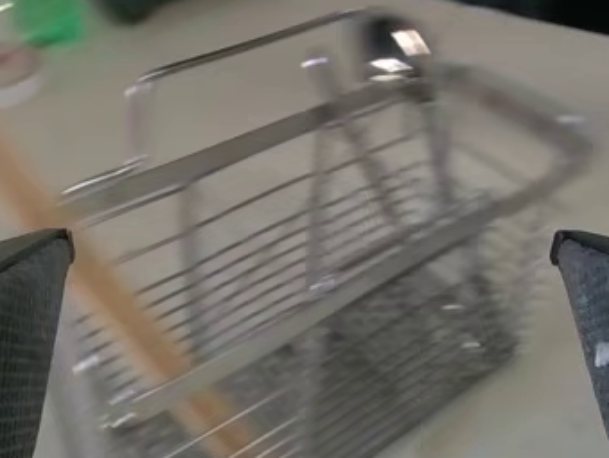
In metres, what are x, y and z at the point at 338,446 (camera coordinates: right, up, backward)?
(0.015, -0.097, -0.323)

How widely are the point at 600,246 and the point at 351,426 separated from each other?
0.251 metres

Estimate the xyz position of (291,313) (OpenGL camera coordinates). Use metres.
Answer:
(-0.004, -0.025, -0.209)

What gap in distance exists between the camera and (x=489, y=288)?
0.340m

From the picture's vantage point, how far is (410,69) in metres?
0.308

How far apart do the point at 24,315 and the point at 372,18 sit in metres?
0.263

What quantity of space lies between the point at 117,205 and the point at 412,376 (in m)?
0.169

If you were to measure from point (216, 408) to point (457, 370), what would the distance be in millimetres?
135

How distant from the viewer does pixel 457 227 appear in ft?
0.796

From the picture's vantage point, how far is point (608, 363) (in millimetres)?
93

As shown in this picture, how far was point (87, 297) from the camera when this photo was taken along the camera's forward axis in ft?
0.764

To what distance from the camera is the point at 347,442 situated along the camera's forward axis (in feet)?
1.065

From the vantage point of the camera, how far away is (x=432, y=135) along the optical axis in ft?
1.083

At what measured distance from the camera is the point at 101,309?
9.24 inches

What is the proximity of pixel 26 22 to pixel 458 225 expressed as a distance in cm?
52.2

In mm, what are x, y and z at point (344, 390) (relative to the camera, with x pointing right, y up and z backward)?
(18, -76, -341)

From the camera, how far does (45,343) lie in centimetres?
9.1

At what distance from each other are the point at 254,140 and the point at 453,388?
164mm
